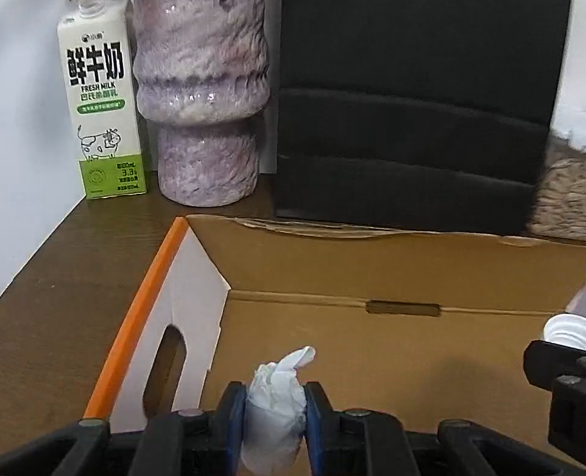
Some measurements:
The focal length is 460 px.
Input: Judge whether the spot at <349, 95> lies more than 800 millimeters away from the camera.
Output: no
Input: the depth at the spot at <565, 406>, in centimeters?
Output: 12.1 centimeters
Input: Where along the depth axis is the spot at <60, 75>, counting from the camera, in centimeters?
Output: 52.0 centimeters
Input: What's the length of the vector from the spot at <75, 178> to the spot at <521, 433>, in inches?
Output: 24.5 inches
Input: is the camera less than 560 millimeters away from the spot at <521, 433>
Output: yes
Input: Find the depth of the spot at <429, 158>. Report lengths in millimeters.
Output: 416 millimeters
